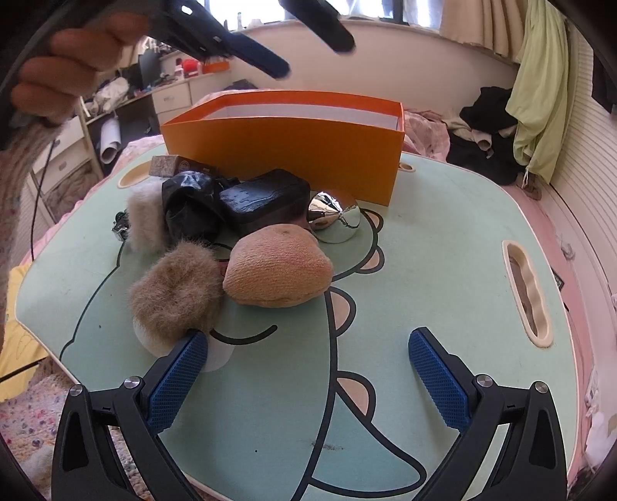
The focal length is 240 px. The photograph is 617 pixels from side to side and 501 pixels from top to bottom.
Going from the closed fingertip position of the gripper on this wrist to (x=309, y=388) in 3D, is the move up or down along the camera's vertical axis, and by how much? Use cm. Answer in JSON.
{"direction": "down", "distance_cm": 2.2}

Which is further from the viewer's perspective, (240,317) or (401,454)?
(240,317)

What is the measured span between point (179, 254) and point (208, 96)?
3.784 ft

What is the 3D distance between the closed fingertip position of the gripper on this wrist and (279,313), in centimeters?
1.9

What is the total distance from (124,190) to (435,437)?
381 millimetres

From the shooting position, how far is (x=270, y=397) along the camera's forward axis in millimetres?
96

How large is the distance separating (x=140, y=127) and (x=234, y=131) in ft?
6.176

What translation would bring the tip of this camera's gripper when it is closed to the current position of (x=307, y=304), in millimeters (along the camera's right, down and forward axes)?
(-2, -13, 0)

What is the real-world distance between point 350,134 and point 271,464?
0.196 m

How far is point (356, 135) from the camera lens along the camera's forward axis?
0.483 feet

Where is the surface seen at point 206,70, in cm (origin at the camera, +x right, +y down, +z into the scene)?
(-64.8, -122.0, 104.0)

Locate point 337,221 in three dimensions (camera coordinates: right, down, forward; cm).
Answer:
(1.9, -2.7, 15.8)

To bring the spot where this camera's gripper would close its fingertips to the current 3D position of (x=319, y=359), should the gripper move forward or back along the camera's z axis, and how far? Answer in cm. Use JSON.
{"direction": "back", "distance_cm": 2.1}

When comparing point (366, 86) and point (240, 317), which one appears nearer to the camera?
point (240, 317)

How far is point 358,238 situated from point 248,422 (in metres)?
0.132

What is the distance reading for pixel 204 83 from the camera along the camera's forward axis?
106.8 cm

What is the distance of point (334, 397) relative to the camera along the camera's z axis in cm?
9.5

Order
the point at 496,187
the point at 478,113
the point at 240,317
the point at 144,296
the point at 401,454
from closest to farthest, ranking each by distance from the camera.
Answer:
the point at 401,454 → the point at 144,296 → the point at 240,317 → the point at 496,187 → the point at 478,113

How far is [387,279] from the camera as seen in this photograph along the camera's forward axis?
0.140m

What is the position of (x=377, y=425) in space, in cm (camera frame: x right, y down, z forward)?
(3.1, 7.3, 8.5)

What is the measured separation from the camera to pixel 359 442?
80 millimetres

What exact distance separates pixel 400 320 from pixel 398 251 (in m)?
0.052

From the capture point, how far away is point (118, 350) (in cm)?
10.3

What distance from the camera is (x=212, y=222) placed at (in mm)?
137

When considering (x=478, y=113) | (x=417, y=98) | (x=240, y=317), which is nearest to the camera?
(x=240, y=317)

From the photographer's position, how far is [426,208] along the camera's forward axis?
0.190 meters
